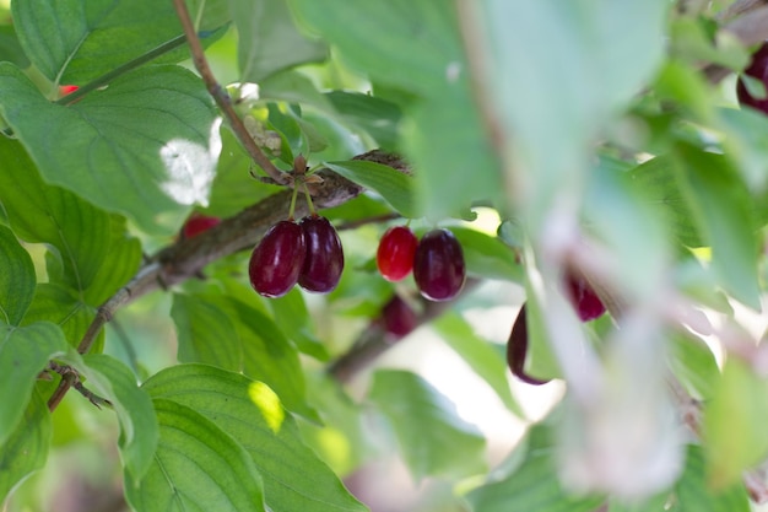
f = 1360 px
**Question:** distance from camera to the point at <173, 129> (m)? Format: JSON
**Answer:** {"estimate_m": 0.249}

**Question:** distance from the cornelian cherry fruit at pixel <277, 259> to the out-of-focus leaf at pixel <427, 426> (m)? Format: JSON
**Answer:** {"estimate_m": 0.189}

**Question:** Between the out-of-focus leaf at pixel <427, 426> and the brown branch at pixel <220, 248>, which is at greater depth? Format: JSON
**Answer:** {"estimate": "out-of-focus leaf"}

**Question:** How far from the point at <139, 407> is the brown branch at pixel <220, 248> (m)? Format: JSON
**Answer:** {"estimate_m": 0.080}

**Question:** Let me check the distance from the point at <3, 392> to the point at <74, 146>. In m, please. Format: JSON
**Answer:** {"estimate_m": 0.045}

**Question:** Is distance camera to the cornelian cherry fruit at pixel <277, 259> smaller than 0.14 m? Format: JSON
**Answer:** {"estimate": false}

